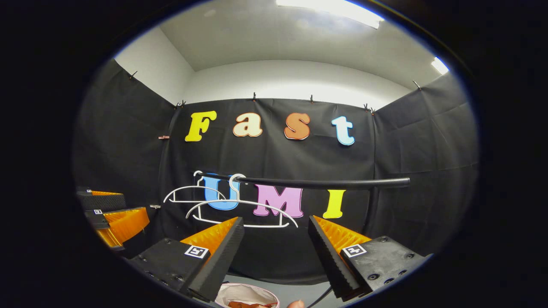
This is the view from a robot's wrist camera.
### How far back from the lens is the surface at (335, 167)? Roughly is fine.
93cm

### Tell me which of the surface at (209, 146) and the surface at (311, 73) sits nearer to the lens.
the surface at (209, 146)

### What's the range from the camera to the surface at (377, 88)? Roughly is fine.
147cm

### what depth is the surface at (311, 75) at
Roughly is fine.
159cm

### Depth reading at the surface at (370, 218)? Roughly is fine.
16cm

